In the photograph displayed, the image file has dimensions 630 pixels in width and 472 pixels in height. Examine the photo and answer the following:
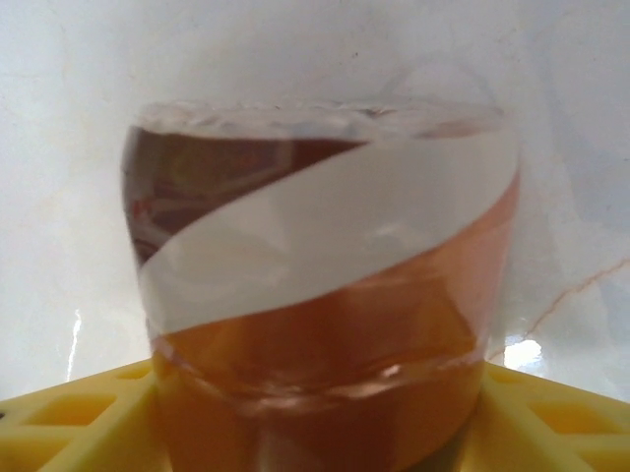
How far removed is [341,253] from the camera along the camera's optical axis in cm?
7.6

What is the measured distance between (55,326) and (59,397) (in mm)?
65

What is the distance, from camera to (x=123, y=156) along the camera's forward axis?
105 millimetres

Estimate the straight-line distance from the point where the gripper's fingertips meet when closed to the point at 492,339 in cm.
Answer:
4.7

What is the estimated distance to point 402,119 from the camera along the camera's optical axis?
89 mm

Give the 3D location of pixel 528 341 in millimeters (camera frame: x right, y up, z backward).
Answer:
(56, -27, -99)

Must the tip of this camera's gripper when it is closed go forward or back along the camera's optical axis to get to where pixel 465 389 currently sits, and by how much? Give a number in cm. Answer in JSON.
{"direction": "back", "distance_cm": 2.1}

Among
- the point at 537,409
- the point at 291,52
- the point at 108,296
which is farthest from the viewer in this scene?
the point at 108,296

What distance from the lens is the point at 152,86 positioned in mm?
99

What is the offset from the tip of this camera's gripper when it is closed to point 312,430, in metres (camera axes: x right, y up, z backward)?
(-0.001, 0.007, 0.041)

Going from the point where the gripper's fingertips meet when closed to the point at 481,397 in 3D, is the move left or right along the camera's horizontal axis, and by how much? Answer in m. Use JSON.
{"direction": "right", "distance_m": 0.031}

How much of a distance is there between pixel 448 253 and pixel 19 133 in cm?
12.1

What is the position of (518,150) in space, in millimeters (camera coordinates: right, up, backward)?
(48, 20, -89)

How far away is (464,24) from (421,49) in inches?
0.40

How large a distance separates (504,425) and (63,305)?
0.124 m

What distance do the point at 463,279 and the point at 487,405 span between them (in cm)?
3.0

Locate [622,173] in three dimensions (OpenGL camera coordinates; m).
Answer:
(0.070, 0.014, -0.087)

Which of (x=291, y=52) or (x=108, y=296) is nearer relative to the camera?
(x=291, y=52)

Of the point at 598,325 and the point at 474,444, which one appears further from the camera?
the point at 598,325

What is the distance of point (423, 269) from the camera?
8.6cm

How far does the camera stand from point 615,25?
0.264ft

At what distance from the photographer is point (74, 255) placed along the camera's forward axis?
115 millimetres

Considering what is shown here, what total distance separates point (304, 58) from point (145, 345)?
94 millimetres

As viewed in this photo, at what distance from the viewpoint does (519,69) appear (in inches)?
3.36

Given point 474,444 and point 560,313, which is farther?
point 560,313

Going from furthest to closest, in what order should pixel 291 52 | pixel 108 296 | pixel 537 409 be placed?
pixel 108 296 > pixel 291 52 > pixel 537 409

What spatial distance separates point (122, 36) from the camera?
9.8 cm
